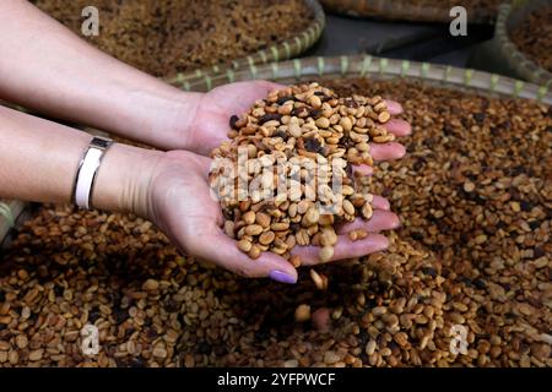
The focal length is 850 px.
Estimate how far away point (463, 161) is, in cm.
75.6
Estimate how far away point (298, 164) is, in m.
0.579
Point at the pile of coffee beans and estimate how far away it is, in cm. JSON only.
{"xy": [302, 167], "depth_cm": 57.9}
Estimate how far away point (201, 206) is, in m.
0.560
